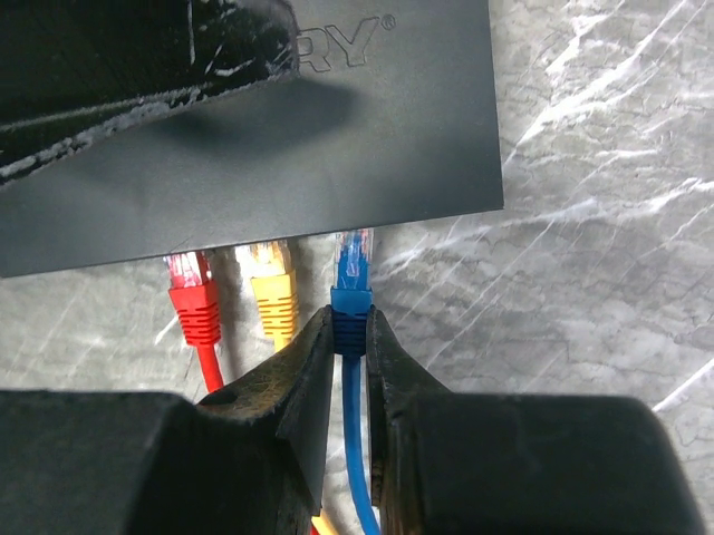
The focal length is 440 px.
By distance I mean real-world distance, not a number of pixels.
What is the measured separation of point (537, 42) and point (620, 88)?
0.031m

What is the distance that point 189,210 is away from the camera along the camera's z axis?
0.427ft

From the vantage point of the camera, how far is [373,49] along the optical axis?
117 millimetres

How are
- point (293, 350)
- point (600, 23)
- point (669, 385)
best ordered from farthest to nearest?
point (669, 385) > point (600, 23) > point (293, 350)

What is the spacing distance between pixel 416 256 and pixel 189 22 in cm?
10.5

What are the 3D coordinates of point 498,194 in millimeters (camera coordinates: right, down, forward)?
(38, -20, 124)

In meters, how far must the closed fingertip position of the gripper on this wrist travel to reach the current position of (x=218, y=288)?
0.052

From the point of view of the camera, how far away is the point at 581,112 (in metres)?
0.141

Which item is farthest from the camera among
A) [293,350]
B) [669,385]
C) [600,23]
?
[669,385]

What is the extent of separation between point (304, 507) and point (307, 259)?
0.293ft

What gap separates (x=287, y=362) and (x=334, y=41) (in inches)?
3.32

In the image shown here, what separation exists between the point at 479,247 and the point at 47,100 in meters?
0.125

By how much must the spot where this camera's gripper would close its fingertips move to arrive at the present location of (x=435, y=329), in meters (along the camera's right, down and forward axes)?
(0.031, 0.005, 0.012)

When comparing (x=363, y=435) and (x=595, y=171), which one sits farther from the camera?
(x=363, y=435)

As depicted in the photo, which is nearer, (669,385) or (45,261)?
(45,261)

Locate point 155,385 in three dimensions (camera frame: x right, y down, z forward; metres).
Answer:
(-0.083, 0.048, 0.174)

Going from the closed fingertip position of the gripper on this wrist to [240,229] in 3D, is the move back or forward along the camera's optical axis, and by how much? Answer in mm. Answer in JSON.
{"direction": "back", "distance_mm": 18}

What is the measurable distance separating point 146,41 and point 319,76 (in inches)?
2.33

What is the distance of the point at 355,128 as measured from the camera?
0.122 meters

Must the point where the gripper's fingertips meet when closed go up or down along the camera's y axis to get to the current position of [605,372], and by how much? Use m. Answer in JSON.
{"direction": "down", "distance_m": 0.021}

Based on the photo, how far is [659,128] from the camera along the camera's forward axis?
0.460ft

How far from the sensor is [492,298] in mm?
157

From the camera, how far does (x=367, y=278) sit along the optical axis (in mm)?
139

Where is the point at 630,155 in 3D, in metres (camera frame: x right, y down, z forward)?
(0.087, -0.036, 0.143)

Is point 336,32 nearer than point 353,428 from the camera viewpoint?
Yes

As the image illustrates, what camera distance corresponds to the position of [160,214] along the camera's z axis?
0.131 meters

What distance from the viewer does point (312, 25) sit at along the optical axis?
0.116 metres
